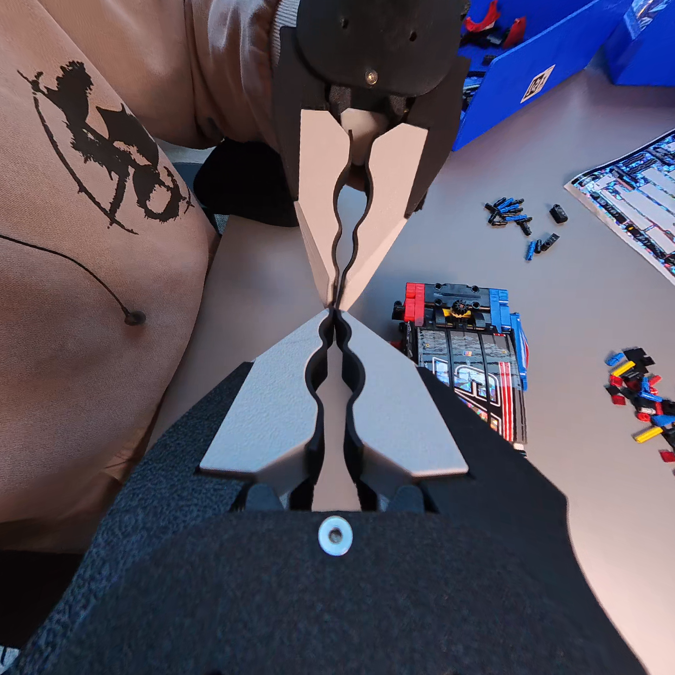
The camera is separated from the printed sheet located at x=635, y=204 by 32.4 centimeters.
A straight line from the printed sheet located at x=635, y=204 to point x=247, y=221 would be 45.7 centimeters long.
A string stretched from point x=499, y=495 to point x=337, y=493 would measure 21.4 centimeters.
